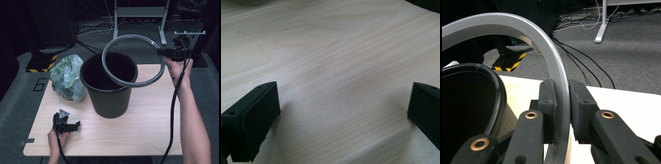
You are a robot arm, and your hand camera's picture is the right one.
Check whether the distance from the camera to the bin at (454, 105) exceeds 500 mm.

No.

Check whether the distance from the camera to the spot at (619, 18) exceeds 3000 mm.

No.

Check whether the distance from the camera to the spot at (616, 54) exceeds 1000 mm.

Yes.

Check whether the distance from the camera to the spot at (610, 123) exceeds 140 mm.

No.

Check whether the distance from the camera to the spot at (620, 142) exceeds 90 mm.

No.

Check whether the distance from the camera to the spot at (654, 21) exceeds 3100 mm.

No.

